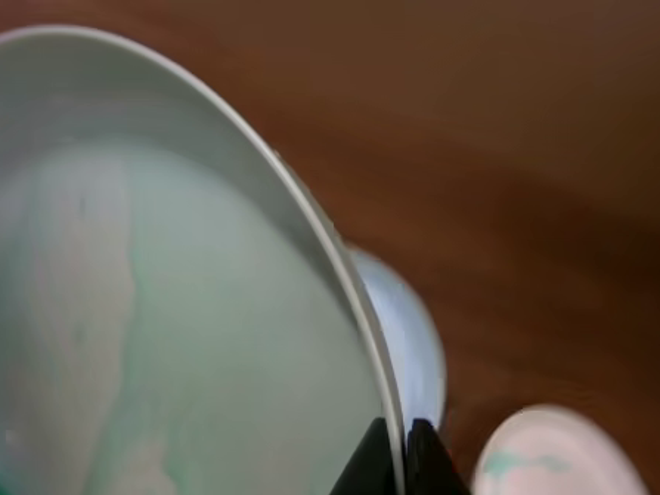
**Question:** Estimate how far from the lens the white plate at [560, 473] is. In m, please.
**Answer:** 0.401 m

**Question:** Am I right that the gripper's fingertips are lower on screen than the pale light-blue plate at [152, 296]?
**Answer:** yes

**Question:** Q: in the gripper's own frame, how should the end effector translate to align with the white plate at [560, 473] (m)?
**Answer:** 0.133 m right / 0.256 m down

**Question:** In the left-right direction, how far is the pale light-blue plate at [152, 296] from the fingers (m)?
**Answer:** 0.066 m left

